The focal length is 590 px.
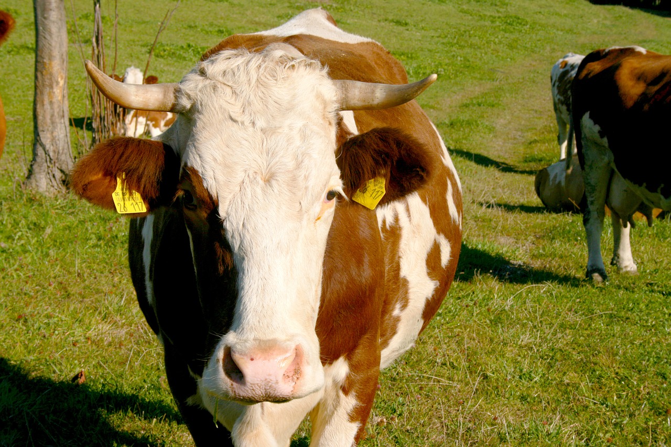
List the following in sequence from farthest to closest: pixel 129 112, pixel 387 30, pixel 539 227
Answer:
pixel 387 30 > pixel 129 112 > pixel 539 227

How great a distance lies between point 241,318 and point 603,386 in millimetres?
3540

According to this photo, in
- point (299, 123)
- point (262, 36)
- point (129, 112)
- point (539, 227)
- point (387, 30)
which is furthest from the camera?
point (387, 30)

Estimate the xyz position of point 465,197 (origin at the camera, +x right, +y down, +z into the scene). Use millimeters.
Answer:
(1945, -383, 8734)

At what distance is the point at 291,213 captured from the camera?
85.4 inches

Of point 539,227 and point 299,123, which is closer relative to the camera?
point 299,123

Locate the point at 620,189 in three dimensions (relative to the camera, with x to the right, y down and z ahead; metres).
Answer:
(3.16, -0.38, 6.48)

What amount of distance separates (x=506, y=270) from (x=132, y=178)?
4.96 meters

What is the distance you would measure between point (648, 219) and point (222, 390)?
625cm

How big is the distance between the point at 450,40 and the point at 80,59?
1603 centimetres

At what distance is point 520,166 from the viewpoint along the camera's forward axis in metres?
11.8

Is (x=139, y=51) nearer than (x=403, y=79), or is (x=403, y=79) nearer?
(x=403, y=79)

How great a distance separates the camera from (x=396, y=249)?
338 centimetres

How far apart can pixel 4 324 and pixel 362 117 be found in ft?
10.9

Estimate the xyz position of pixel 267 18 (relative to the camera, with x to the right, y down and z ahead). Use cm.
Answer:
(-285, -861, 2456)

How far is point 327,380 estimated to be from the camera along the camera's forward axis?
2803 millimetres

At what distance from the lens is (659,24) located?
120 feet

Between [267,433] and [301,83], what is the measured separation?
1.59 m

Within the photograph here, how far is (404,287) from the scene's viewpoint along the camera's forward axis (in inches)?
139

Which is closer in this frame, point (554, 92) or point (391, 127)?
point (391, 127)

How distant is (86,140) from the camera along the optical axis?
723cm

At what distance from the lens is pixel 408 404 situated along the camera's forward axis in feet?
13.8

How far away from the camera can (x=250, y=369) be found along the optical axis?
1.86m
